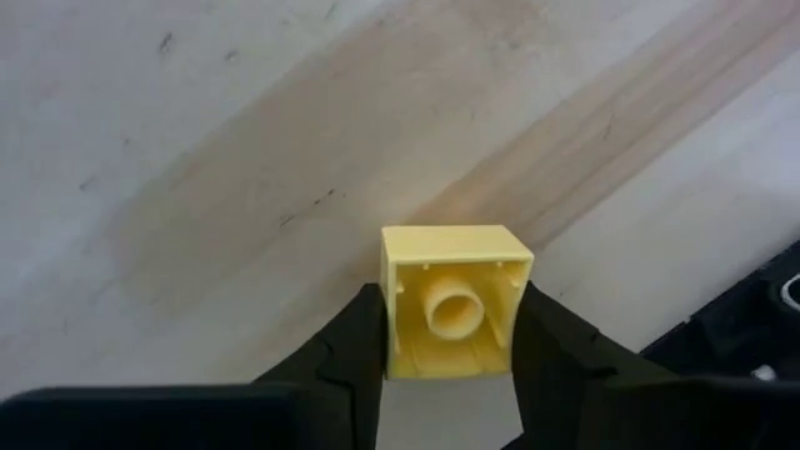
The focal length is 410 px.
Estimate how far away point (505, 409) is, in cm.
13.4
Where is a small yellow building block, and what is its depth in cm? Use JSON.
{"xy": [454, 268], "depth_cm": 9.1}
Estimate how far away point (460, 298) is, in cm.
9.2
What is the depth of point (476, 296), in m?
0.088
